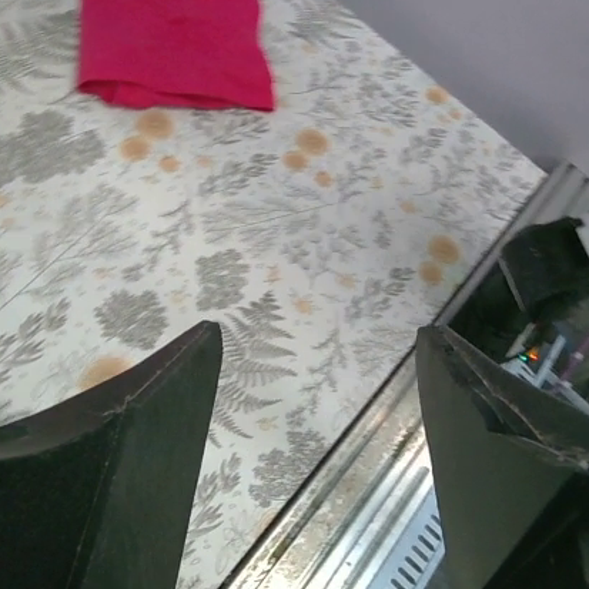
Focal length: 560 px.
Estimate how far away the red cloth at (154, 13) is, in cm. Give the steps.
Actual size ≈ 21.6 cm
Opposite edges: (82, 12), (258, 16)
Apparent size = √((258 - 82)² + (16 - 12)²) = 176 px
Distance from the camera = focal length × actual size / apparent size = 560 × 21.6 / 176 = 68.7 cm
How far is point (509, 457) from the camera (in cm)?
7.6
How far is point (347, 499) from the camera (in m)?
0.482
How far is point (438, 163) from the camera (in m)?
0.719
